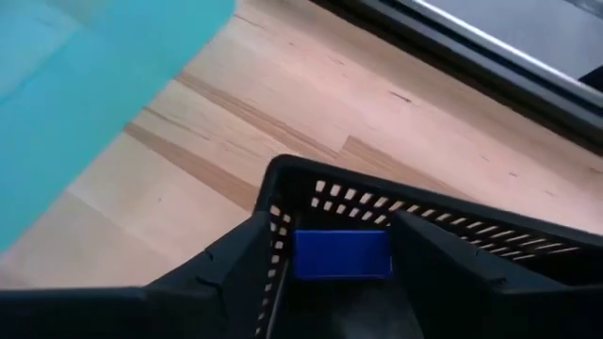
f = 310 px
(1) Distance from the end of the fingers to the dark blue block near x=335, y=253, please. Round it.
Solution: Something like 1 centimeter.
